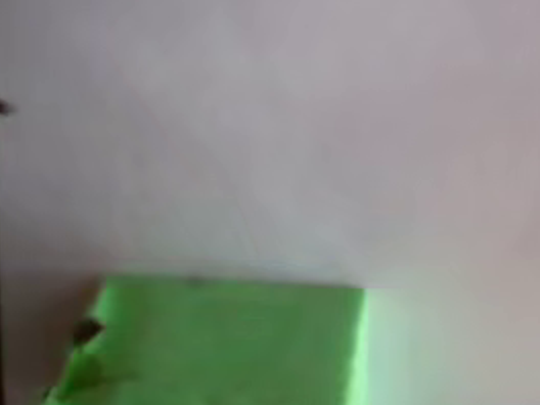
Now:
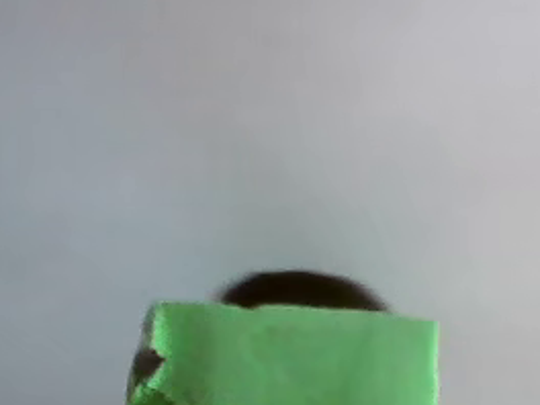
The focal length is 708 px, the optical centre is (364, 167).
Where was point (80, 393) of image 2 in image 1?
out of view
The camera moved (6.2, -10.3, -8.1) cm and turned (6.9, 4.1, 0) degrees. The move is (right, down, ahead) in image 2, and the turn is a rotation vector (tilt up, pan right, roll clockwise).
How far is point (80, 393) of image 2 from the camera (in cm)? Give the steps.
Same point in image 1: out of view, so can't triangulate
Depth ≈ 10.8 cm
